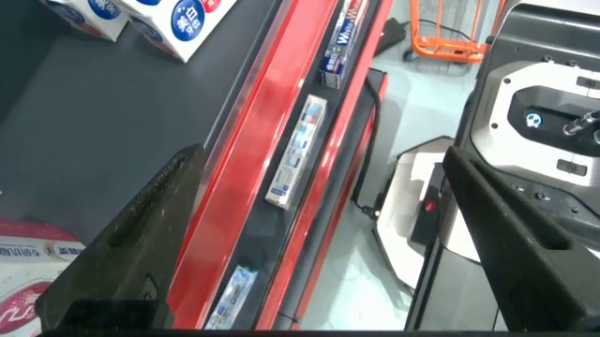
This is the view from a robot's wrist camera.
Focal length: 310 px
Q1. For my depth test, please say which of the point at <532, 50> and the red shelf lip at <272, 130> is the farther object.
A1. point at <532, 50>

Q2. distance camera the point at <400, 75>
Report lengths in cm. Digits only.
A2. 115.6

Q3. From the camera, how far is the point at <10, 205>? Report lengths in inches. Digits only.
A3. 7.8

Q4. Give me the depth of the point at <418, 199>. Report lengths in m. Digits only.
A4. 0.826

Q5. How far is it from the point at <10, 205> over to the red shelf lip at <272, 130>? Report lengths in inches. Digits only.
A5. 7.0

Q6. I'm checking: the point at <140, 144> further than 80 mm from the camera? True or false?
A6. True.

